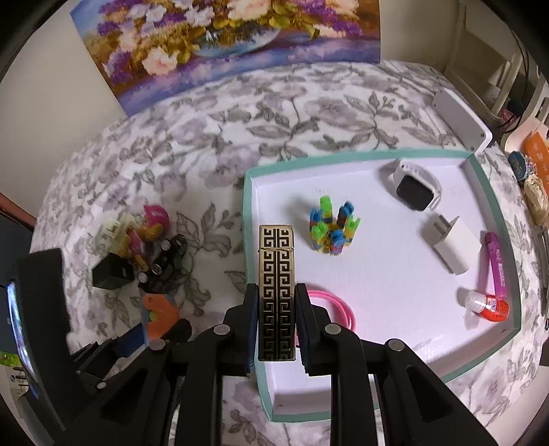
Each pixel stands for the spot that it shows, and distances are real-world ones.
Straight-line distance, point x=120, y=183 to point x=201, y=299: 248 millimeters.
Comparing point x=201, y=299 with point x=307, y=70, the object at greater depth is point x=307, y=70.
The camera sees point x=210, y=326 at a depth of 185 millimeters.
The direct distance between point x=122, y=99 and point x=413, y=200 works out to 589 millimeters.
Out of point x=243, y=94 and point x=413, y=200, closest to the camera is point x=413, y=200.
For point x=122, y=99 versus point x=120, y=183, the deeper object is point x=122, y=99.
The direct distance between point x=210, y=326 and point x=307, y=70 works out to 426 millimeters.
